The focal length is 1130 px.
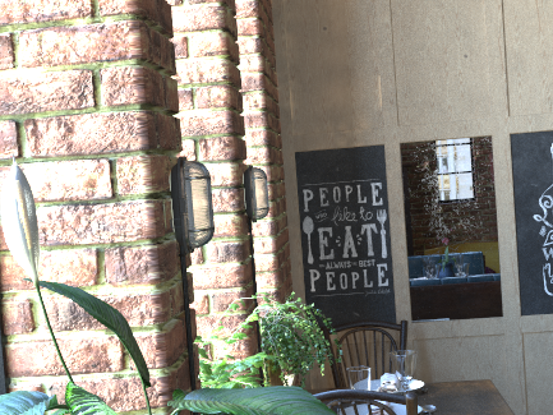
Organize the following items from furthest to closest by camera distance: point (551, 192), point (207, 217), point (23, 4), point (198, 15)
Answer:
point (551, 192), point (198, 15), point (207, 217), point (23, 4)

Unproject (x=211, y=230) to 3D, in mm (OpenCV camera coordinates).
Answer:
(-104, 37, 1776)

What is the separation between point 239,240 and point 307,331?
30.4 inches

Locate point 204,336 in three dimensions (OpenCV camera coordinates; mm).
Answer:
(-183, 331, 2866)

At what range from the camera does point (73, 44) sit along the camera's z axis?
64.5 inches

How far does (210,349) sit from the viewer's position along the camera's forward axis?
113 inches

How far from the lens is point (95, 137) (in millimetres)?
1640

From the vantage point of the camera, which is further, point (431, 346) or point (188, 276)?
point (431, 346)

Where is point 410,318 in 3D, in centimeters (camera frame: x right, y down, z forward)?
(57, 48, 483)

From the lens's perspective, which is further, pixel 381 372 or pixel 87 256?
pixel 381 372

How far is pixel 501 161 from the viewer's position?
4.79 m

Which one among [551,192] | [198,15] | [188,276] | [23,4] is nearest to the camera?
[23,4]

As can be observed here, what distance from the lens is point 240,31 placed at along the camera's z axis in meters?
4.06

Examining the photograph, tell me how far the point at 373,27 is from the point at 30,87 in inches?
131

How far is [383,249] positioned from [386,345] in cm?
41

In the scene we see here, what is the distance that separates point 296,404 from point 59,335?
0.52 metres

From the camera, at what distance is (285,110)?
4.85 metres

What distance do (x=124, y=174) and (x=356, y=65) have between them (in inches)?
129

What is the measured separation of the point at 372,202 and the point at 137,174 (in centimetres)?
326

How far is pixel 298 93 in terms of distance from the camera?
4.85 m

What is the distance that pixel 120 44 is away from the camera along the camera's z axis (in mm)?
1634

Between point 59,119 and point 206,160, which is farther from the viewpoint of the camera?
point 206,160

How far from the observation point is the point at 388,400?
316 centimetres
